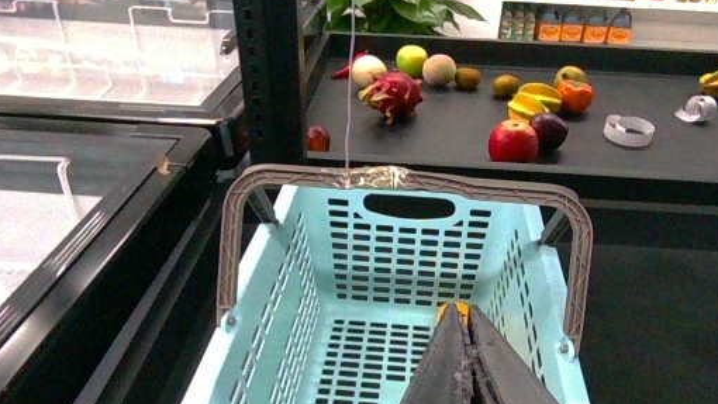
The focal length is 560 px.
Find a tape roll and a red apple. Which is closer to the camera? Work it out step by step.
Tape roll: pixel (632, 133), depth ~ 124.9 cm
Red apple: pixel (514, 137), depth ~ 110.1 cm
Comparison: 110.1 < 124.9
Closer to the camera: red apple
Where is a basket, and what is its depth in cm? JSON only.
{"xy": [332, 299], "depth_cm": 74.7}
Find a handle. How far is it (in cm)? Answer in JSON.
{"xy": [261, 178], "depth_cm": 44.5}
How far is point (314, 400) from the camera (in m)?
0.629
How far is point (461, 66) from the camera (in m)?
1.606
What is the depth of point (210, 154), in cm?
84.8
